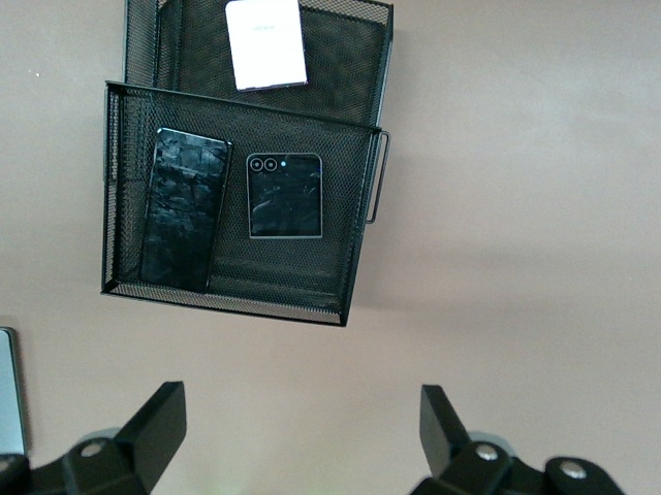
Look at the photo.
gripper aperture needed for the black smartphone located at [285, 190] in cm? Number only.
7.0
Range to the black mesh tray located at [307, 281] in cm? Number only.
51.1
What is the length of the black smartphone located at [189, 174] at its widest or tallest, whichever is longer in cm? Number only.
15.2
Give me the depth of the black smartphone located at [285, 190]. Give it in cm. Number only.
38.3
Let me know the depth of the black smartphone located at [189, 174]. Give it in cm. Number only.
38.2
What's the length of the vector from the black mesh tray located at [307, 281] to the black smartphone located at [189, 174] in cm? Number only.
20.0
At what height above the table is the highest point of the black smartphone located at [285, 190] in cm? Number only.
14.2
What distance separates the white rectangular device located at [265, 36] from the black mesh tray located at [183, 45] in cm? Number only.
13.8
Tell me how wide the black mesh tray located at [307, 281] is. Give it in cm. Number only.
25.2
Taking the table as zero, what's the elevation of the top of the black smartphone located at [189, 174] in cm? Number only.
13.8
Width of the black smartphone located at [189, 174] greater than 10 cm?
no
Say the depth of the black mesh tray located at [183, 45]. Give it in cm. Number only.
47.7
